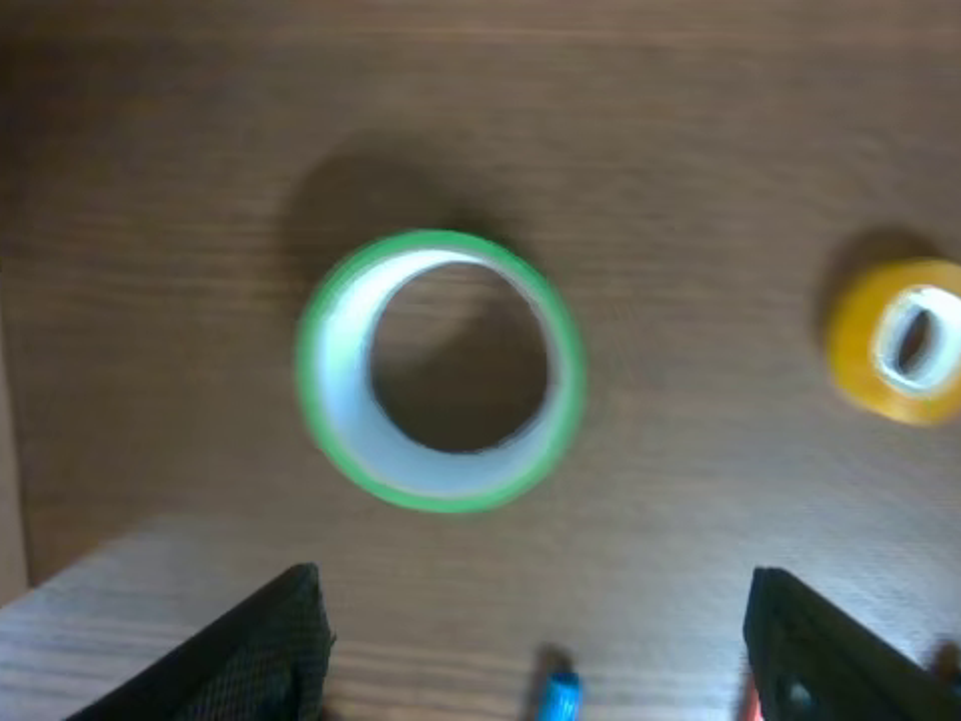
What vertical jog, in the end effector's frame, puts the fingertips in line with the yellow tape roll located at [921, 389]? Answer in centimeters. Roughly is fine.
4 centimeters down
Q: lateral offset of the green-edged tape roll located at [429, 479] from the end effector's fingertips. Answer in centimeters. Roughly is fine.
4 centimeters to the left
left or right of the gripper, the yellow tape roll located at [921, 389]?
Right
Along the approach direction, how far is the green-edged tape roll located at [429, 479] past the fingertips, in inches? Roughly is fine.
About 4 inches
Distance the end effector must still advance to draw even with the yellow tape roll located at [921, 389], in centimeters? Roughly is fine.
About 14 centimeters
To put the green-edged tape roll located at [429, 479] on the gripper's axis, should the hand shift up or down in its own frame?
Down
